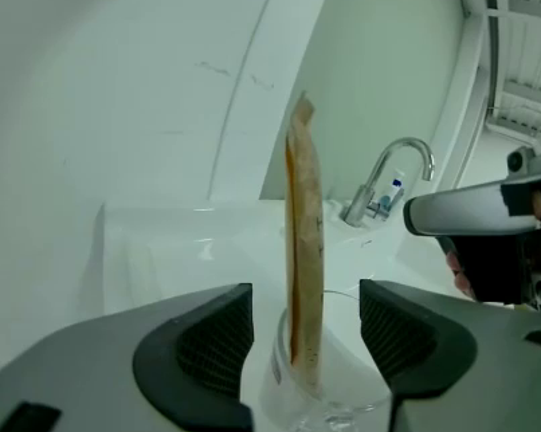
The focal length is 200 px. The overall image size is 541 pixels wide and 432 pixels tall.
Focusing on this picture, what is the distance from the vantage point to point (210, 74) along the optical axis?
22.5 centimetres

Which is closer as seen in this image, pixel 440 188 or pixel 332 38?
pixel 332 38

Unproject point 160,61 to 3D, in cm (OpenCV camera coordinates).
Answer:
(-13.8, -17.4, 18.9)

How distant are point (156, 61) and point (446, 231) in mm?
320

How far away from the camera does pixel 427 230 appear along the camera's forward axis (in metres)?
0.100

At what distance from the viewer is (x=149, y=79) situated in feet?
0.640

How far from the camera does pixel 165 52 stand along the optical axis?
0.186m

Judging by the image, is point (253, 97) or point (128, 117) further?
point (253, 97)

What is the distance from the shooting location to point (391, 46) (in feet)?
1.697

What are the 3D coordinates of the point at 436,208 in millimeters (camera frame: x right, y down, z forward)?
(97, -2, 94)

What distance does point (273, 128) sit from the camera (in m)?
0.314

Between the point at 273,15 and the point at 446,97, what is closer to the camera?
the point at 273,15

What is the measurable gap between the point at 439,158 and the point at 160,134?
169.4 cm

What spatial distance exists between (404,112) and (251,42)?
3.001 ft

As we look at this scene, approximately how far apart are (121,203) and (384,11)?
36.37 inches

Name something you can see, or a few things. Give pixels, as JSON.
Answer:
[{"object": "clear cup", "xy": [317, 421]}]

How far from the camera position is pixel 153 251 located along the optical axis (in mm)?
247

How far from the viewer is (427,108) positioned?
894 mm
